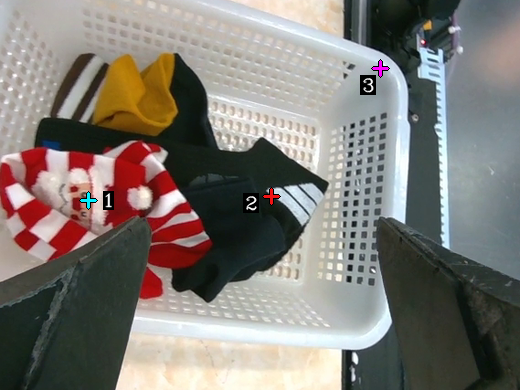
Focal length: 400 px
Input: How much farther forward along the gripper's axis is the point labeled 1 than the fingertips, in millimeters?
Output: 94 millimetres.
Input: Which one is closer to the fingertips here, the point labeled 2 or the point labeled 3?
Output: The point labeled 2.
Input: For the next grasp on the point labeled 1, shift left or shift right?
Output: Left.
